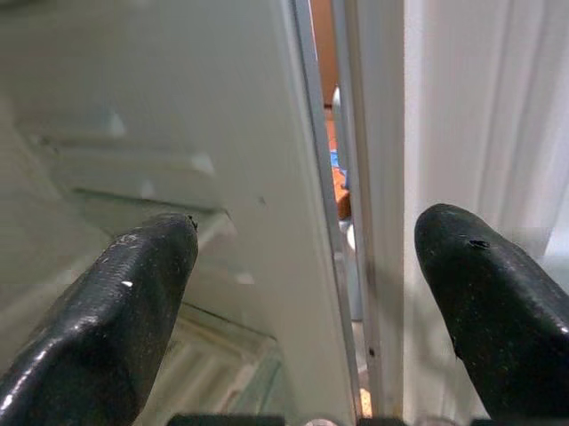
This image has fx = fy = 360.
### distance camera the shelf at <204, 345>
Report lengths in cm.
39.3 cm.

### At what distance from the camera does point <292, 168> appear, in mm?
234 mm.

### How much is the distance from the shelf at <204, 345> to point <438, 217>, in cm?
35.5 cm.

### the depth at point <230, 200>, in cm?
27.7 cm.

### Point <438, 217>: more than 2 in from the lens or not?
Yes.

